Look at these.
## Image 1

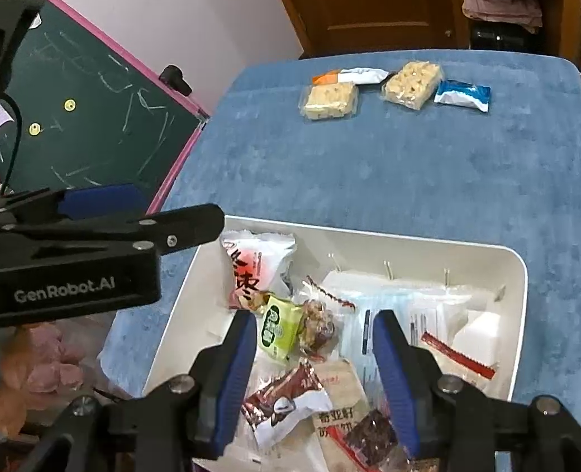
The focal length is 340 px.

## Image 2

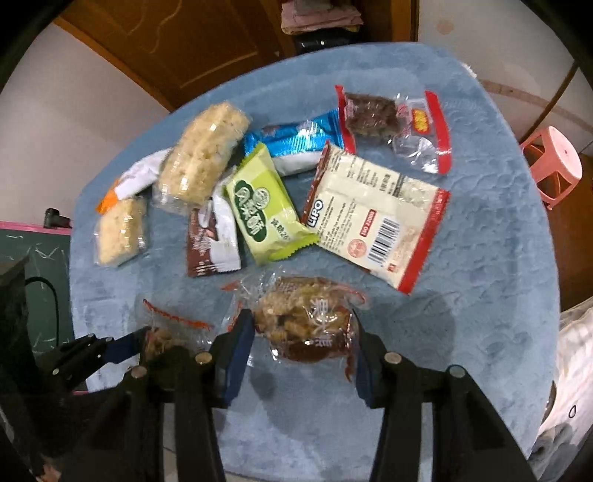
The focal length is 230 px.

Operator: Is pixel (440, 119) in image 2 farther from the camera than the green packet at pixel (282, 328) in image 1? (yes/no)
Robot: No.
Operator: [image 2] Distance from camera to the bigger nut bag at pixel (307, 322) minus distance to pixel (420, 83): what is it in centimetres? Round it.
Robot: -4
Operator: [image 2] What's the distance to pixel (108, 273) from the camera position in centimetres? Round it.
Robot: 21
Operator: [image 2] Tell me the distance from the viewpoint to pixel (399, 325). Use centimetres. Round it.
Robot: 13
